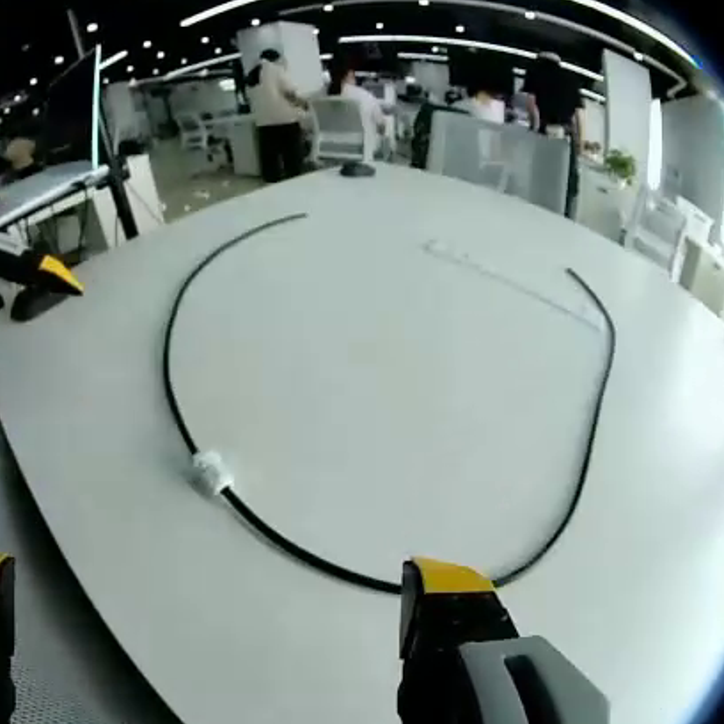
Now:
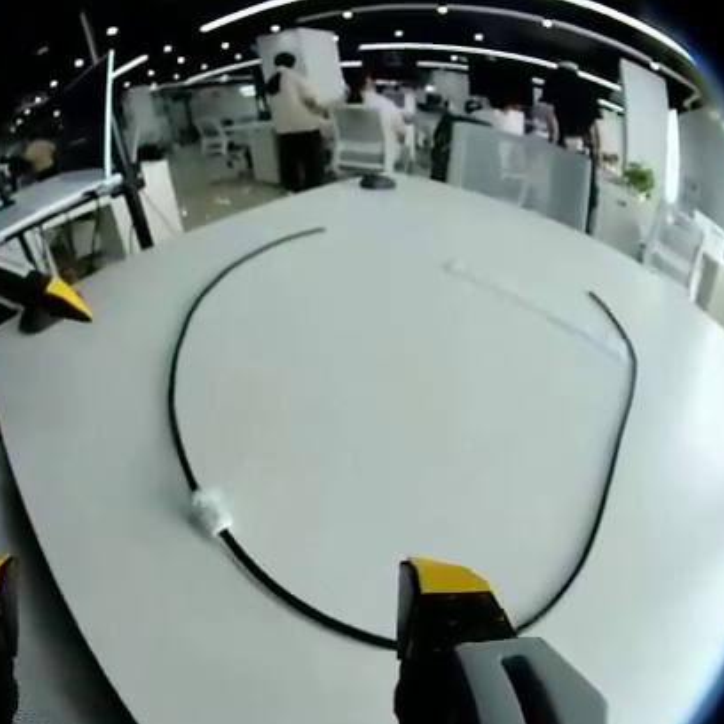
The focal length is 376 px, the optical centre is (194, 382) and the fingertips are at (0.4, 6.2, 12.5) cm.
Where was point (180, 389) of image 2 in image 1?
[174, 363]
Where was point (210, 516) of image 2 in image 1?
[211, 476]
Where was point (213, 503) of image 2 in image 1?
[214, 463]
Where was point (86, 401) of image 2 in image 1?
[82, 380]
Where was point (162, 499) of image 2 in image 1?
[163, 465]
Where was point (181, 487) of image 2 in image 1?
[182, 452]
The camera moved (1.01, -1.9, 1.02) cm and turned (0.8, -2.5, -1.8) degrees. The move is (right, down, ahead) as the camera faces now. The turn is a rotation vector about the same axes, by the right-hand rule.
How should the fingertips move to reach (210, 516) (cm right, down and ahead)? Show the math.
In image 1: (211, 476)
Lens distortion: too large to triangulate
Depth ≈ 22.3 cm
Right of the camera ≈ 0.9 cm
Down from the camera ≈ 8.3 cm
Offset = (right, down, depth) - fingertips = (0.9, 8.3, 22.3) - (0.4, 6.2, 12.5) = (0.5, 2.1, 9.8) cm
If I closed now, would that point be between the fingertips? no
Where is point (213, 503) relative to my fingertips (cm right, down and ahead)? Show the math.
In image 1: (214, 463)
Lens distortion: too large to triangulate
Depth ≈ 22.8 cm
Right of the camera ≈ 1.2 cm
Down from the camera ≈ 7.6 cm
Offset = (right, down, depth) - fingertips = (1.2, 7.6, 22.8) - (0.4, 6.2, 12.5) = (0.8, 1.4, 10.3) cm
If I closed now, would that point be between the fingertips? no
